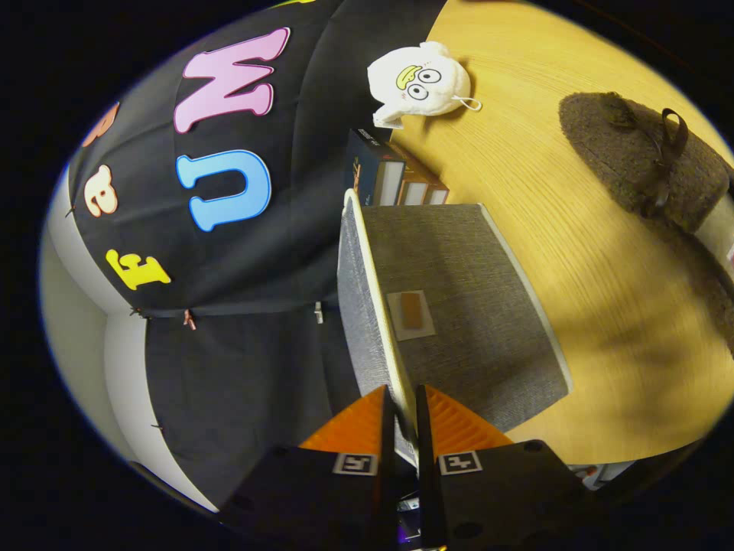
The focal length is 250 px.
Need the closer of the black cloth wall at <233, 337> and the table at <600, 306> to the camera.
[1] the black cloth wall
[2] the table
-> [2]
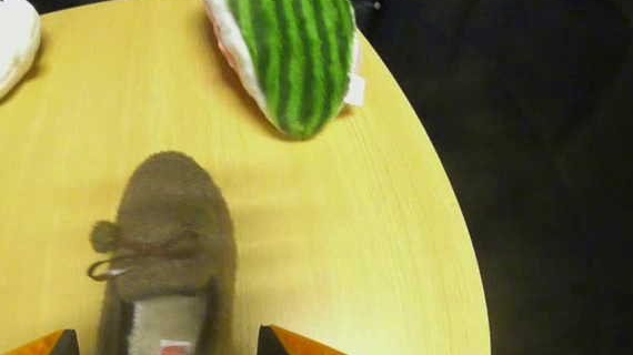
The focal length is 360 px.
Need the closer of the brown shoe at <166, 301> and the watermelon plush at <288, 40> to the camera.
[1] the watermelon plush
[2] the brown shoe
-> [2]
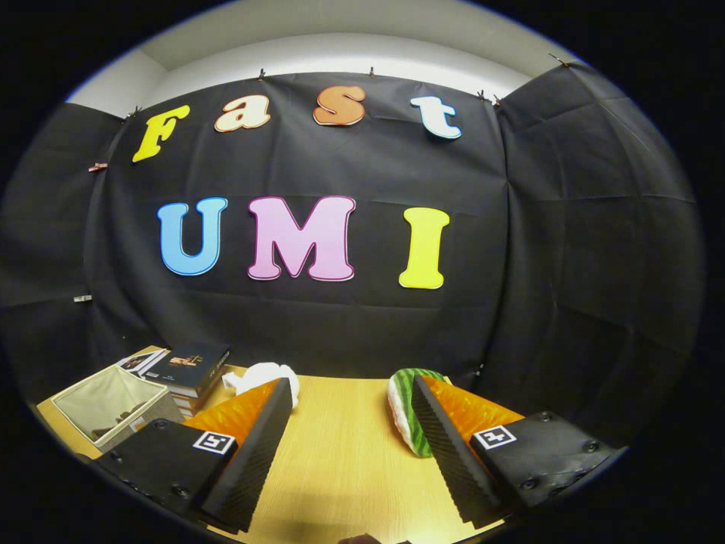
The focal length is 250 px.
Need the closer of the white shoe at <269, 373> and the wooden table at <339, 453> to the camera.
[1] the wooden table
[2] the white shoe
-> [1]
